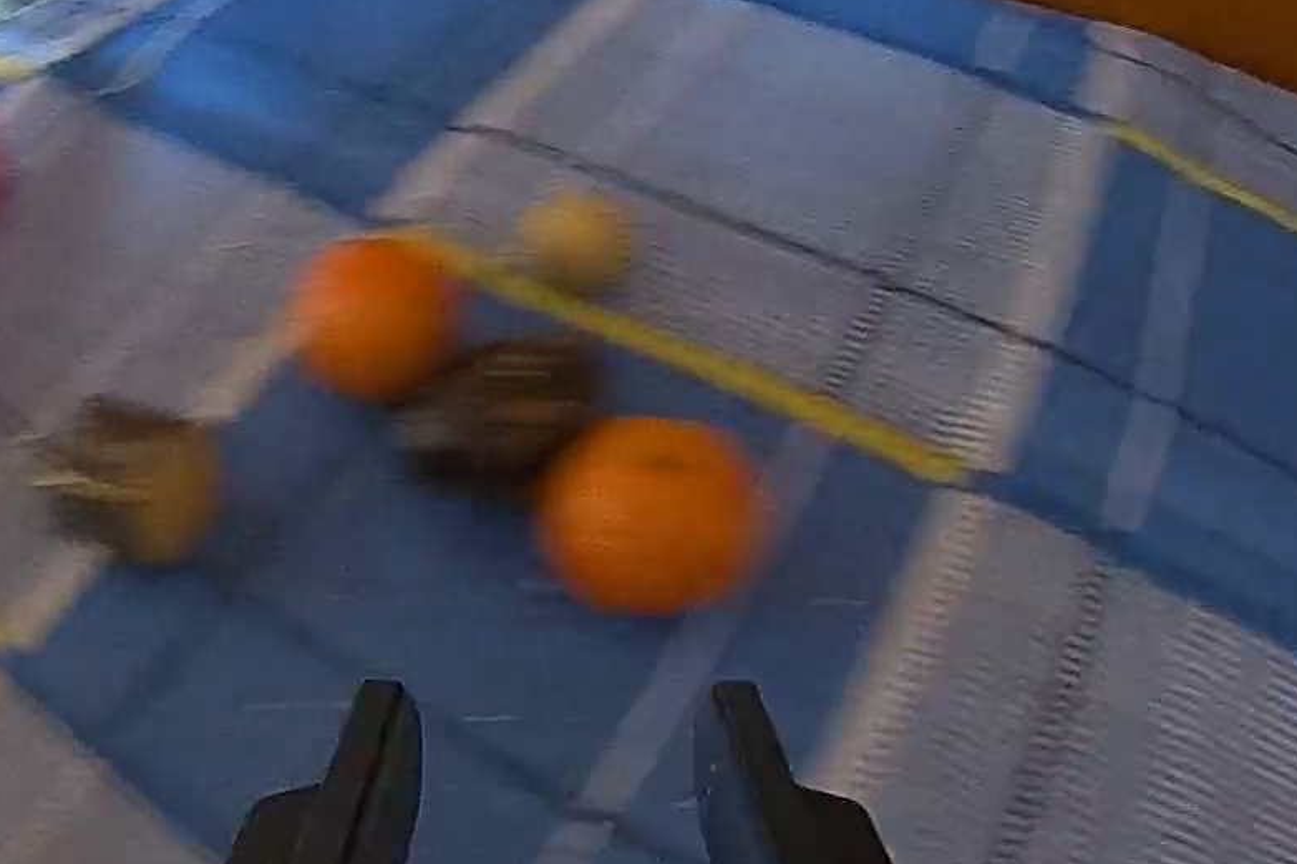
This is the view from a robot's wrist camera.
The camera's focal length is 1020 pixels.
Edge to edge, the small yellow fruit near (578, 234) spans twenty-nine millimetres.
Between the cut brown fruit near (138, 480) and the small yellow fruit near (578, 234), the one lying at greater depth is the small yellow fruit.
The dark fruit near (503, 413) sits two hundred seven millimetres from the camera.
